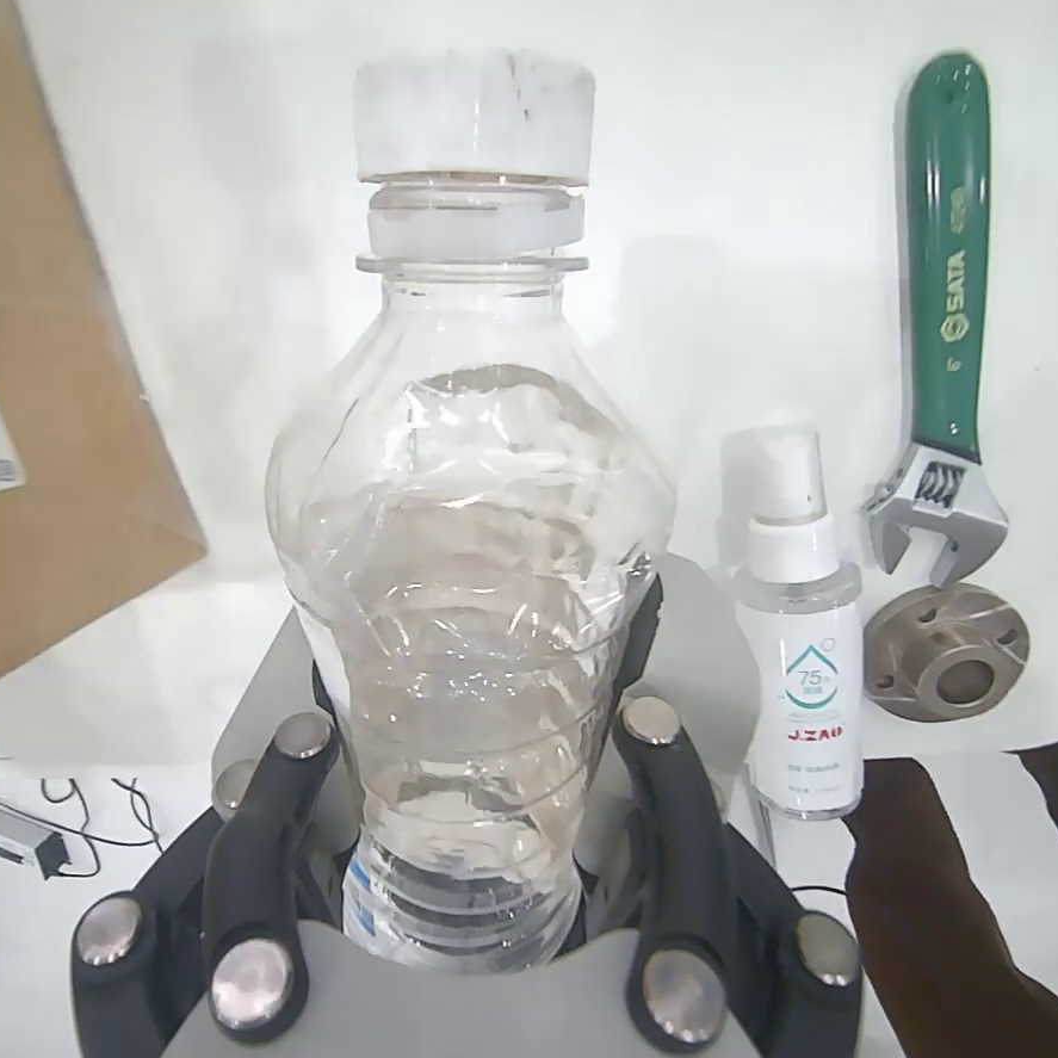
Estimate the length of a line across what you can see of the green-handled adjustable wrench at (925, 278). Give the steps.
True span ≈ 15.5 cm
Edges: (916, 79), (939, 586)
Apparent span = √((939 − 916)² + (586 − 79)²) = 508 px
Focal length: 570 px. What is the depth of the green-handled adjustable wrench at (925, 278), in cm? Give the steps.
Distance = focal length × true span ÷ apparent span = 570 × 15.5 ÷ 508 = 17.4 cm
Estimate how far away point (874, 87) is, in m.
0.146
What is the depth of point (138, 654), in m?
0.313
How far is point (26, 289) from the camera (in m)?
0.194
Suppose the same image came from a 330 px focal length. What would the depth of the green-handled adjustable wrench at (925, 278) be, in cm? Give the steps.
Distance = focal length × true span ÷ apparent span = 330 × 15.5 ÷ 508 = 10.1 cm
